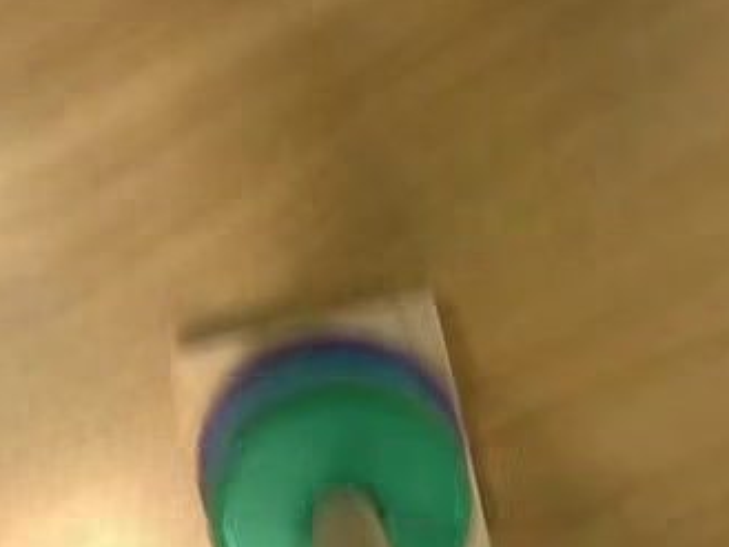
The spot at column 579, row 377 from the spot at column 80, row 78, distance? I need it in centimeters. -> Best guess: 18.7 cm.
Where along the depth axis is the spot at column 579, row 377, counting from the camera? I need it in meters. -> Roughly 0.287 m from the viewpoint.
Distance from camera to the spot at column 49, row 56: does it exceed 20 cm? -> Yes
